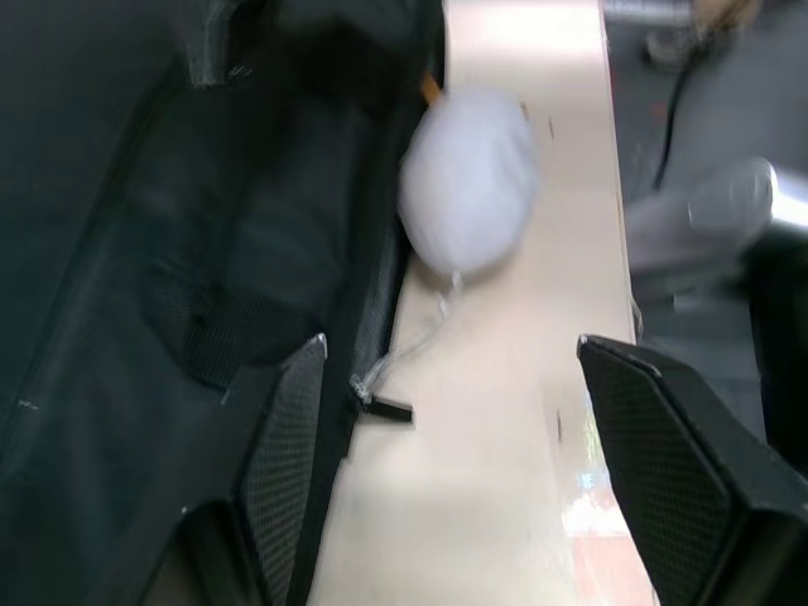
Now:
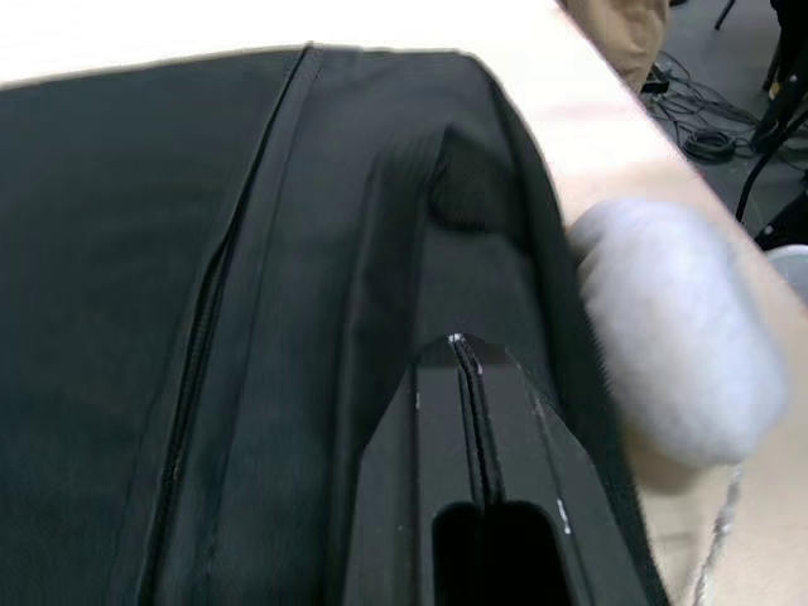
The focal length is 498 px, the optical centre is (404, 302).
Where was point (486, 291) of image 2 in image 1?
[313, 149]
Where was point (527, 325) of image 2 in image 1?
[329, 174]
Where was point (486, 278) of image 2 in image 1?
[317, 141]
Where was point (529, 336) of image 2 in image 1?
[327, 181]
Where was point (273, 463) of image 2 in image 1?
[154, 221]
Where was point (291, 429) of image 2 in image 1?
[167, 207]
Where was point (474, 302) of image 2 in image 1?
[301, 155]
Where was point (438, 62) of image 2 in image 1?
out of view
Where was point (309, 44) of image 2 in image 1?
out of view
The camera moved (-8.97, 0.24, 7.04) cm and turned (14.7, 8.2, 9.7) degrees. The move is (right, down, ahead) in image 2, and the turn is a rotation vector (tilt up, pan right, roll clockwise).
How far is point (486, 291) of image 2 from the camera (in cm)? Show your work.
In image 1: (313, 149)
Lens distortion: small
Without the rotation = (313, 149) rotated by (-14.7, -8.2, -9.7) degrees = (228, 301)
Disparity in x = 228 - 486 = -258 px
Pixels from centre = 228 - 404 = -176 px
Depth = (focal length * move right - pixels from centre * move ahead) / disparity = (498 * (-8.97) - (-176) * 7.04) / (-258) = (-4467.06 - (-1239.04)) / (-258) = -3228.02 / (-258) = 12.5 cm
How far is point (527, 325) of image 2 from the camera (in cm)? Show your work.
In image 1: (329, 174)
Lens distortion: small
Without the rotation = (329, 174) rotated by (-14.7, -8.2, -9.7) degrees = (247, 323)
Disparity in x = 247 - 527 = -280 px
Pixels from centre = 247 - 404 = -157 px
Depth = (focal length * move right - pixels from centre * move ahead) / disparity = (498 * (-8.97) - (-157) * 7.04) / (-280) = (-4467.06 - (-1105.28)) / (-280) = -3361.78 / (-280) = 12.0 cm
